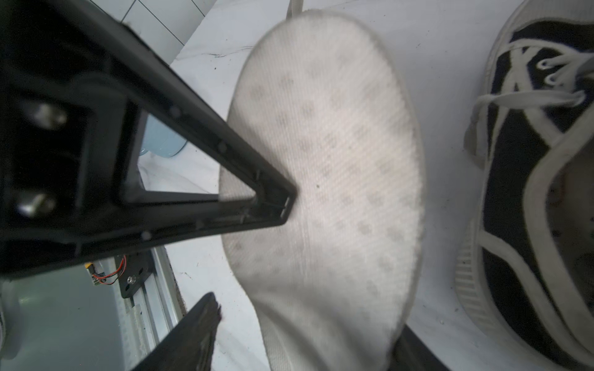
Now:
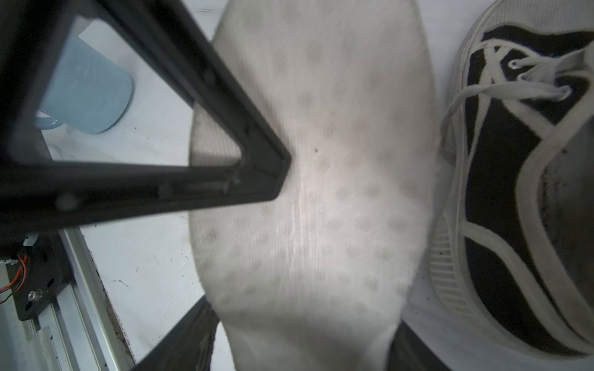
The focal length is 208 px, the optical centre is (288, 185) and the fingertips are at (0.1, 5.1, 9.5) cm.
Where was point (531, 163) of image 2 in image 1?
[539, 172]
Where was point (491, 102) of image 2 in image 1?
[509, 110]
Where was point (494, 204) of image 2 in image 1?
[506, 214]
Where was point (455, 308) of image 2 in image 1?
[478, 318]
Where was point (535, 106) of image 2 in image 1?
[547, 113]
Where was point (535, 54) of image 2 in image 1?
[570, 51]
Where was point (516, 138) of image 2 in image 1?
[528, 147]
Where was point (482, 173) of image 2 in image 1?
[497, 182]
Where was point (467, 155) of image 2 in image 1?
[487, 163]
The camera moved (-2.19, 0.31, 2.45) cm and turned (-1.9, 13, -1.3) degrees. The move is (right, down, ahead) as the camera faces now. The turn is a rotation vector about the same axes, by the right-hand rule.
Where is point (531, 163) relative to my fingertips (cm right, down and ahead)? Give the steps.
Same point in image 1: (539, 172)
Lens distortion: small
Corrected for the turn = (539, 172) rotated by (1.9, -13, 1.3) degrees = (447, 172)
Shift in x = 447 - 531 = -84 px
Pixels from centre = 447 - 288 = 159 px
Depth = (focal length · move right - pixels from centre · move ahead) / shift = (208 · (-2.19) - 159 · 2.45) / (-84) = (-455.52 - 389.55) / (-84) = -845.07 / (-84) = 10.1 cm
Right of the camera = (x - centre x) · depth / focal length = (531 - 288) · 10.1 / 208 = 11.8 cm
Down from the camera = (y - centre y) · depth / focal length = (163 - 185) · 10.1 / 208 = -1.1 cm
Offset = (right, down, depth) - fingertips = (11.8, -1.1, 10.1) - (0.1, 5.1, 9.5) = (11.7, -6.2, 0.6) cm
Is that point where the fingertips would close? no
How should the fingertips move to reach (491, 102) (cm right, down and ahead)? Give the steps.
Same point in image 1: (509, 110)
Lens distortion: small
Corrected for the turn = (509, 110) rotated by (1.9, -13, 1.3) degrees = (430, 120)
Shift in x = 430 - 491 = -61 px
Pixels from centre = 430 - 288 = 142 px
Depth = (focal length · move right - pixels from centre · move ahead) / shift = (208 · (-2.19) - 142 · 2.45) / (-61) = (-455.52 - 347.9) / (-61) = -803.42 / (-61) = 13.2 cm
Right of the camera ≈ 12.9 cm
Down from the camera ≈ -4.9 cm
Offset = (right, down, depth) - fingertips = (12.9, -4.9, 13.2) - (0.1, 5.1, 9.5) = (12.8, -10.0, 3.7) cm
Is that point where the fingertips would close? no
